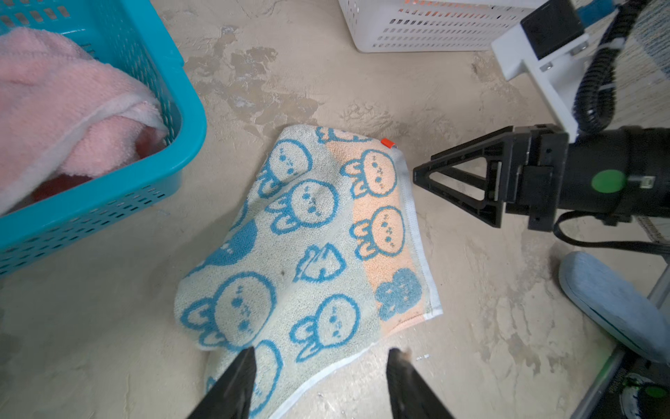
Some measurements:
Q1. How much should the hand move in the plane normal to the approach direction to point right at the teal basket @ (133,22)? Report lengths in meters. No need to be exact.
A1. 0.12 m to the left and 0.12 m up.

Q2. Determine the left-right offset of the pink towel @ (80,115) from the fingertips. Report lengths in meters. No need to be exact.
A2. 0.12 m to the left.

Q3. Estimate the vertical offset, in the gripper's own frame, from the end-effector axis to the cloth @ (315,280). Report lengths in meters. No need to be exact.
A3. 0.07 m down.

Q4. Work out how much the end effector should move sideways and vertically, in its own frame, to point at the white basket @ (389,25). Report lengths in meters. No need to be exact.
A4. 0.09 m to the right and 0.14 m up.

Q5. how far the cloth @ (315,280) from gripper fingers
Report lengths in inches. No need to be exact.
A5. 5 in.

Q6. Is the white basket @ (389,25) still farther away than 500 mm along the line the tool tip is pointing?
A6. No.

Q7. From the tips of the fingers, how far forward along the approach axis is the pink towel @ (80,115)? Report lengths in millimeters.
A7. 60 mm.

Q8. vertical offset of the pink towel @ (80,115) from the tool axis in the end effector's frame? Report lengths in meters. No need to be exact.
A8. 0.07 m up.

